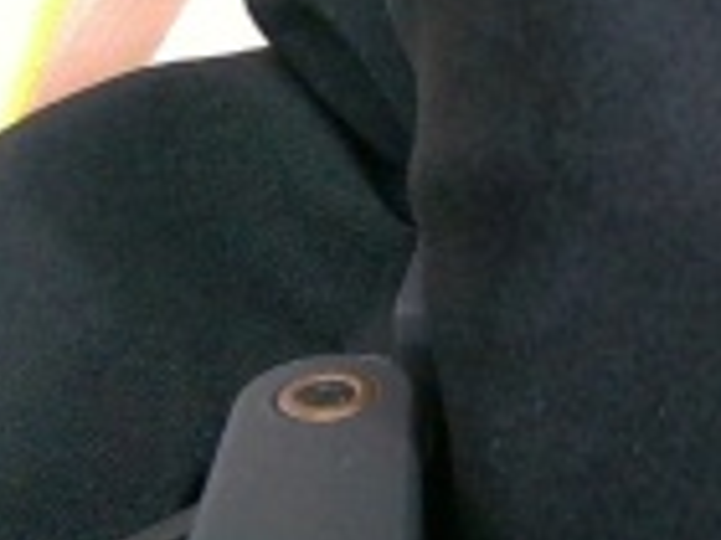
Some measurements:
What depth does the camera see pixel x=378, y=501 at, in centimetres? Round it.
7 cm
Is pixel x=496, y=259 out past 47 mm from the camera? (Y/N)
Y
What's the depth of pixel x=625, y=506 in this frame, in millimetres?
71 mm
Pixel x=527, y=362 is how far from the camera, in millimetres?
75 mm
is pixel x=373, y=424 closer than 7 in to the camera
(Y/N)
Y
